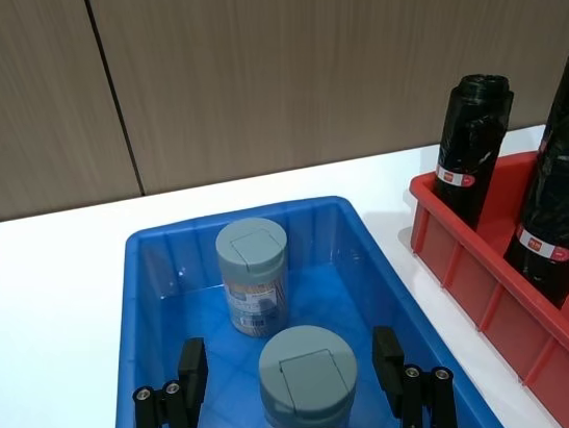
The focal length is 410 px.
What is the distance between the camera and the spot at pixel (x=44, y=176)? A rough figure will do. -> The camera is 43cm from the spot at pixel (x=44, y=176).
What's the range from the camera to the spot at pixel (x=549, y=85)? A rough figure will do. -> I'd say 56cm.
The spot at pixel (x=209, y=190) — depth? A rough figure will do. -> Depth: 48cm.
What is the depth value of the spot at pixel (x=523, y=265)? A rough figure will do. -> I'd say 27cm.
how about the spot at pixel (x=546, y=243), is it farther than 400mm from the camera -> no
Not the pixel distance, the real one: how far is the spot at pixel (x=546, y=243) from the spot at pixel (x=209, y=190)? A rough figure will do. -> Around 34cm, point to point.
